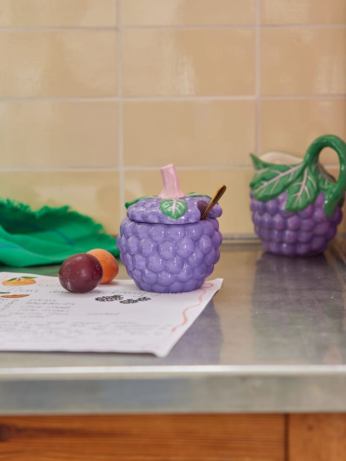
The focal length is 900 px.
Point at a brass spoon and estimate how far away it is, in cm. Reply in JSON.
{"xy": [214, 200], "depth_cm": 99.6}
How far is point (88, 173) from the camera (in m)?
1.338
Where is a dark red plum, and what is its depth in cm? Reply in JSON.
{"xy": [80, 273], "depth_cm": 98.2}
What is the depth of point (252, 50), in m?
1.309
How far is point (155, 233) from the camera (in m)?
0.976
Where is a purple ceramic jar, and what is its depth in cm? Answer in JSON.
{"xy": [169, 239], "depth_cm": 97.5}
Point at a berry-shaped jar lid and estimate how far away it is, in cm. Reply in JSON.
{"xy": [171, 203], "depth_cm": 97.6}
